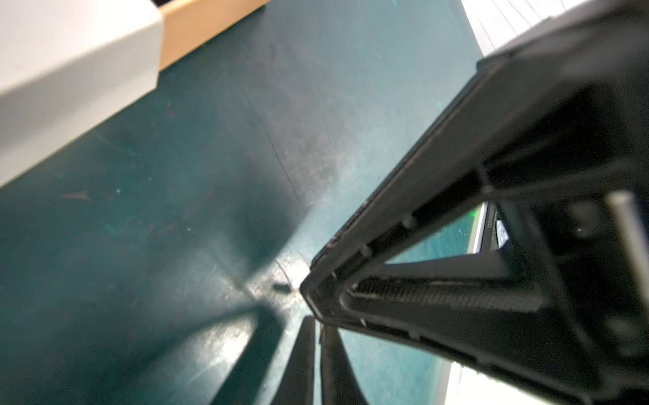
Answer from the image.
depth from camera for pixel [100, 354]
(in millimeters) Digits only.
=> 68
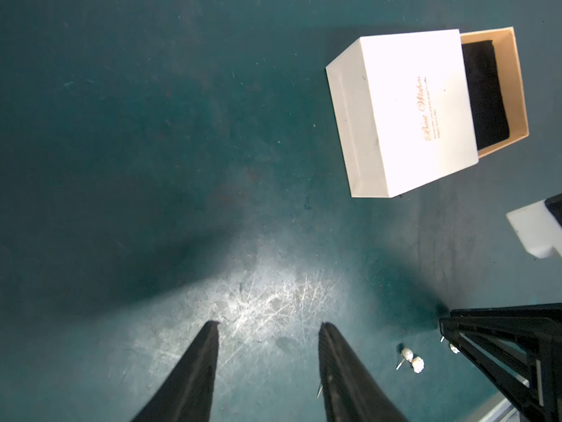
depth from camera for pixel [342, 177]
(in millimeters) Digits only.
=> 178
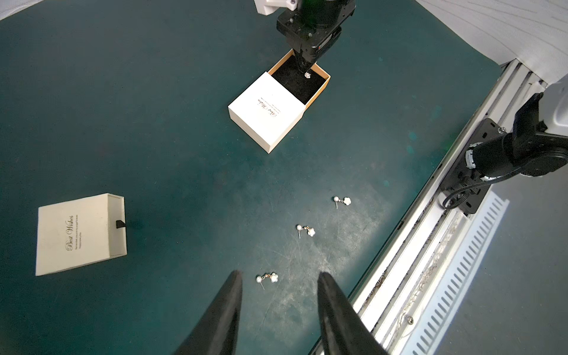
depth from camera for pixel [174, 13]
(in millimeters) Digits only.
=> 391
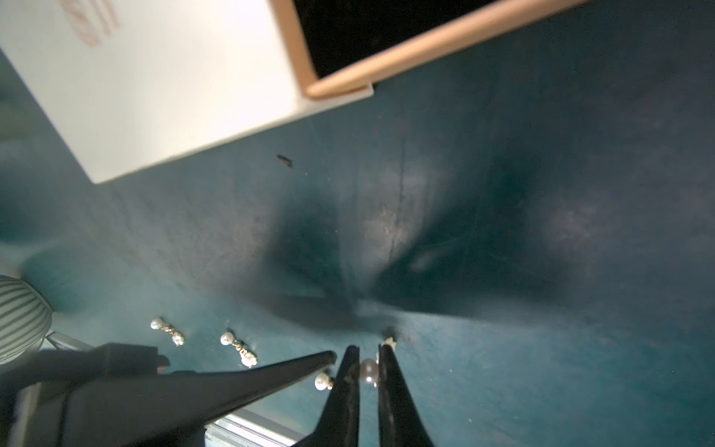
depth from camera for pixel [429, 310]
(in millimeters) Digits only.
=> 104
